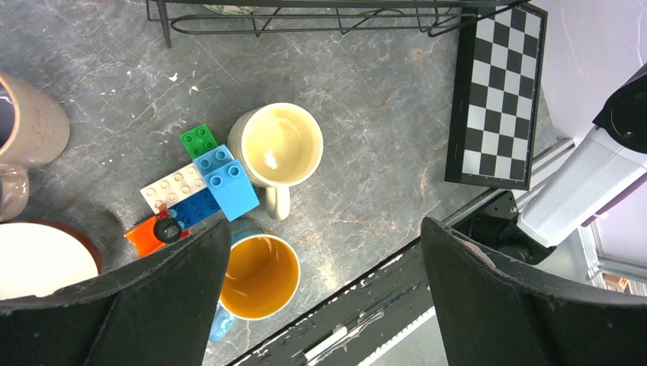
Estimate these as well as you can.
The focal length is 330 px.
Q1. Give me the fingertip distance to the cream ceramic mug near (x=275, y=141). [cm]
A1. 29.9

Q2. lateral offset of the green toy block from the gripper fingers (cm)? Use signs: + is left.
A2. 14.0

Q3. how far ahead of the gripper tips is the green toy block along its axis
[cm]
A3. 18.8

